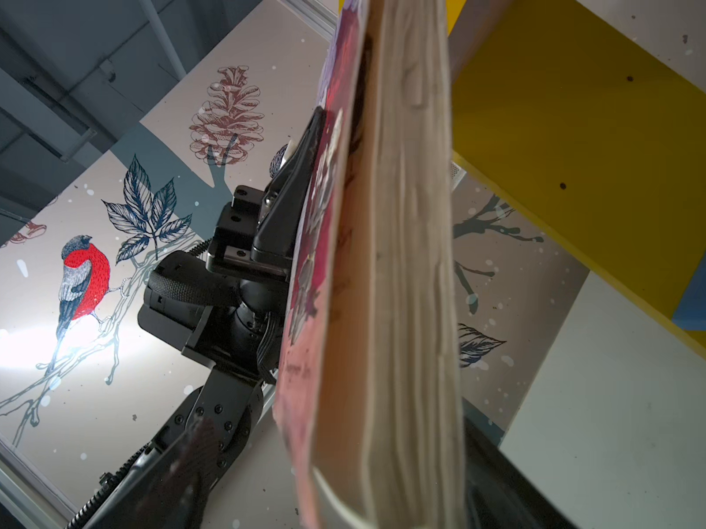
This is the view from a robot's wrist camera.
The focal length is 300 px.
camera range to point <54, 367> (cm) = 50.8
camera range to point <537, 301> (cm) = 67.0
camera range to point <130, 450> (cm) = 50.5
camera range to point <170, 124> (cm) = 62.7
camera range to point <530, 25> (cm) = 29.4
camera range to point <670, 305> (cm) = 26.3
